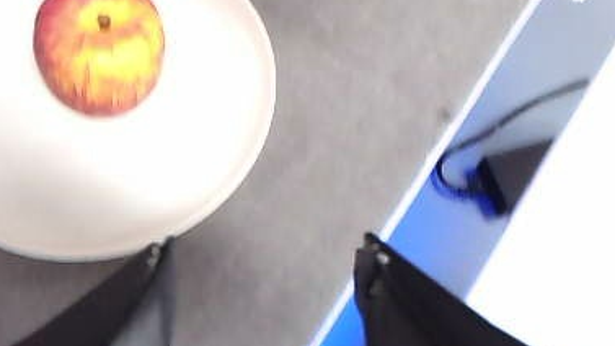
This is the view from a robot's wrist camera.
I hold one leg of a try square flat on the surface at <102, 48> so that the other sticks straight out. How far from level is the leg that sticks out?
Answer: 59 deg
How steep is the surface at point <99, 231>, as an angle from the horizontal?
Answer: 9 deg
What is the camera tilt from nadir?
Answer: 22 deg
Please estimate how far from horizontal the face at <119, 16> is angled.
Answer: 21 deg
